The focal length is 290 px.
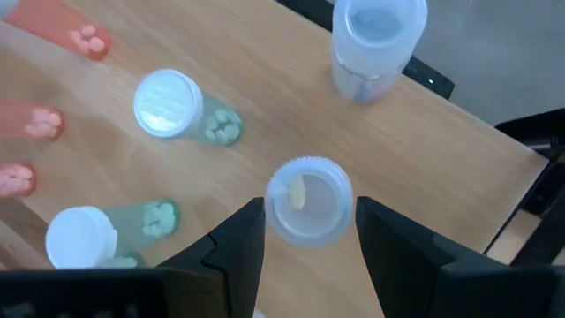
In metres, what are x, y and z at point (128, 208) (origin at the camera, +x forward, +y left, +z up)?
(0.140, 0.078, -0.024)

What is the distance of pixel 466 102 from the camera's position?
1027mm

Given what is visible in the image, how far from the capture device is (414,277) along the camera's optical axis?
67mm

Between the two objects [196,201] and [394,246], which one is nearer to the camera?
[394,246]

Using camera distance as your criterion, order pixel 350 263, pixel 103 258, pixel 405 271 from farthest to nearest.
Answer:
pixel 350 263, pixel 103 258, pixel 405 271

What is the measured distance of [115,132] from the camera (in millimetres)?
179

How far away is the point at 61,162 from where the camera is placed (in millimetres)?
185

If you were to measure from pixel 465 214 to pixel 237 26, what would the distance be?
0.162 meters

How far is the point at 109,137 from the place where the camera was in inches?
7.05

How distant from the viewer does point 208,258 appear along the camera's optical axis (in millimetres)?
62

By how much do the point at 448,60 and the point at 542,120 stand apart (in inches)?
36.19

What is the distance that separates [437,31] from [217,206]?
1194 mm

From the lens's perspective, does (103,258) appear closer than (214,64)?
Yes

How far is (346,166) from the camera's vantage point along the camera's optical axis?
0.511 ft

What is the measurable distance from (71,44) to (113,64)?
2.3 centimetres

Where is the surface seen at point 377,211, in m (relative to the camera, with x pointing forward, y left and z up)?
(0.089, -0.028, -0.016)

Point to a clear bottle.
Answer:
(308, 200)

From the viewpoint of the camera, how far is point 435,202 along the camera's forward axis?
5.81 inches
